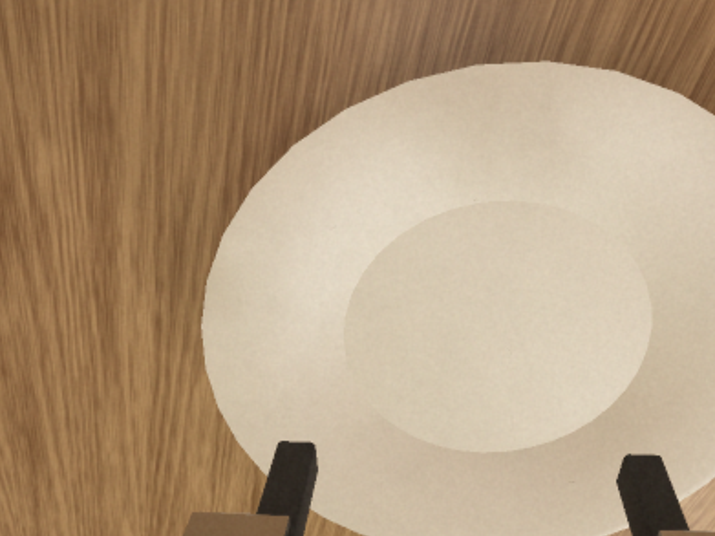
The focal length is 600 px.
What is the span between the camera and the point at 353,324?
160mm

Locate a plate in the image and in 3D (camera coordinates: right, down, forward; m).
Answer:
(507, 304), at (0.040, 0.010, 0.152)

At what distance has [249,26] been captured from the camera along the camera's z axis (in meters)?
0.132

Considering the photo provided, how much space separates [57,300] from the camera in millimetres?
171

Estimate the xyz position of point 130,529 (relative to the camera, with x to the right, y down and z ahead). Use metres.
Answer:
(-0.079, 0.095, 0.217)

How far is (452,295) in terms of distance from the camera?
0.153 metres

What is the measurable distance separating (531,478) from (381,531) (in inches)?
1.96

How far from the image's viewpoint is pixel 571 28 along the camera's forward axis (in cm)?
12.5

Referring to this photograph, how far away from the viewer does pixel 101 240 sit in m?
0.160

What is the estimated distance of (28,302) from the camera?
6.76 inches

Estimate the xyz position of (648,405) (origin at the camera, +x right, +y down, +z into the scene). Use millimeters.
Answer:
(84, 39, 159)

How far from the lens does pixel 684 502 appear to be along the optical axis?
187 millimetres

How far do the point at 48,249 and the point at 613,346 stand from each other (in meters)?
0.149
